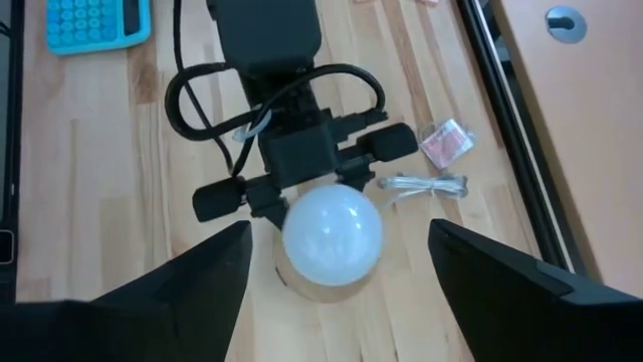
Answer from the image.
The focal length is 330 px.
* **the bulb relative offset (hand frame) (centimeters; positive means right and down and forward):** (-0.3, +4.3, +7.4)
